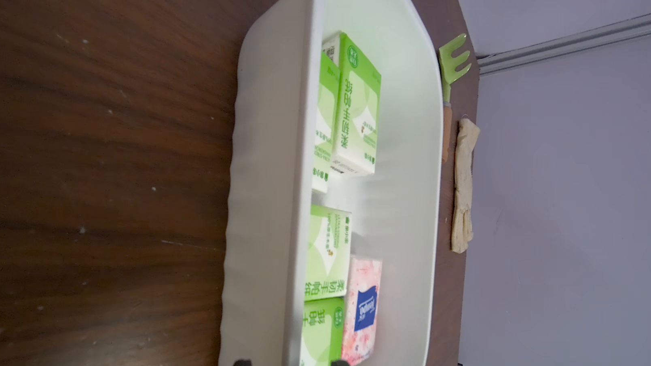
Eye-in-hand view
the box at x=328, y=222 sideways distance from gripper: right by 1.9 cm
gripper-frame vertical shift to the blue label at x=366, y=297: down by 6.5 cm
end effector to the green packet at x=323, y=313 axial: 5.7 cm
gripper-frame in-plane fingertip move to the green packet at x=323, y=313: right by 1.5 cm, down by 3.9 cm
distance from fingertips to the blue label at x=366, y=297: 12.7 cm
